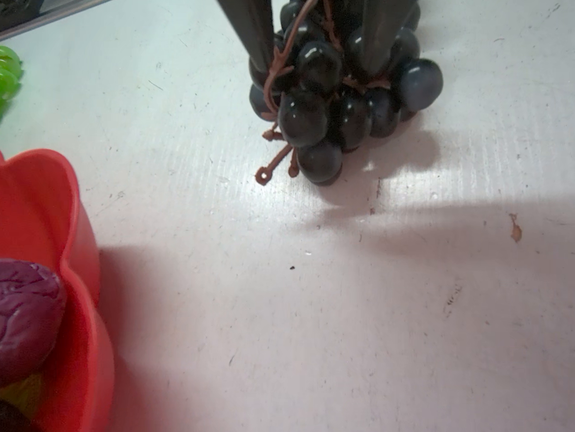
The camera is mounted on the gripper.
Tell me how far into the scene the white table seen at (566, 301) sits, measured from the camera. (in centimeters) The white table seen at (566, 301) appears at a camera distance of 10.4 cm.
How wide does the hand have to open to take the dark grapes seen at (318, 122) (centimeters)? The span of the dark grapes seen at (318, 122) from edge to edge is 1.7 cm.
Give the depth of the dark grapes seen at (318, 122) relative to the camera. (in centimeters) The camera is separated from the dark grapes seen at (318, 122) by 10.5 cm.
